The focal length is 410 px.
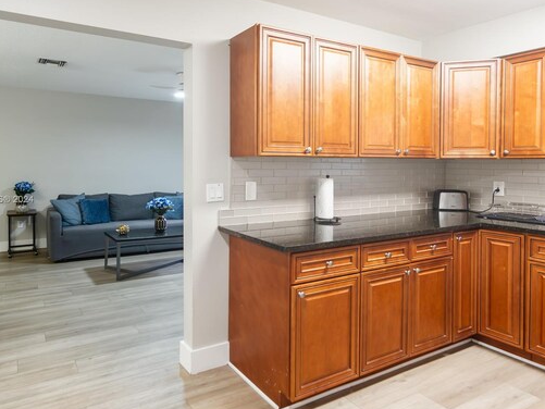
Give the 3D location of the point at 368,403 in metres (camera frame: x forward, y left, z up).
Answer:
(2.32, -0.52, -1.09)

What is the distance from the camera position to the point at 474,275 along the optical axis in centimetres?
299

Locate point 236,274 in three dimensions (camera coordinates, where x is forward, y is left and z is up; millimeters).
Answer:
(2593, 230, -443)

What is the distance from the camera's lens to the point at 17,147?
6.07 meters

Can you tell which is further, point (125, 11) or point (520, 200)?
point (520, 200)

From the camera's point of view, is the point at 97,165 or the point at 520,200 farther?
the point at 97,165

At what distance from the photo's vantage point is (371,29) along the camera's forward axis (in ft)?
11.0

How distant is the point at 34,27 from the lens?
11.2 feet

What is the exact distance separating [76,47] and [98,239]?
274cm

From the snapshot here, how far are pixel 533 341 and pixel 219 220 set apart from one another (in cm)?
215

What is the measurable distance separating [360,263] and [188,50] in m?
1.66

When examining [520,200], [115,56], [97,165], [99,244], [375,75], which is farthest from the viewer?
[97,165]

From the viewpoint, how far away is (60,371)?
8.39 feet

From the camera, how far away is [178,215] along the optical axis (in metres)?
6.77

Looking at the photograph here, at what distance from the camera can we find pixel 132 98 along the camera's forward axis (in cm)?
696

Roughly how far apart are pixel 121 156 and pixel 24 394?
204 inches

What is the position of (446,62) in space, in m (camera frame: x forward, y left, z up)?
(3.25, -1.33, 1.09)

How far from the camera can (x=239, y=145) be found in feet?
8.35

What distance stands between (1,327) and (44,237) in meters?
3.45

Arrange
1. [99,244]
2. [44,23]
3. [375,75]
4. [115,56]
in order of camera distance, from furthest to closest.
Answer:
[99,244] > [115,56] > [375,75] > [44,23]

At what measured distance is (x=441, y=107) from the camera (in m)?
3.25

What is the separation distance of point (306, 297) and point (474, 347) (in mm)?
1669

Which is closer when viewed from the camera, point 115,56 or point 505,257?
point 505,257
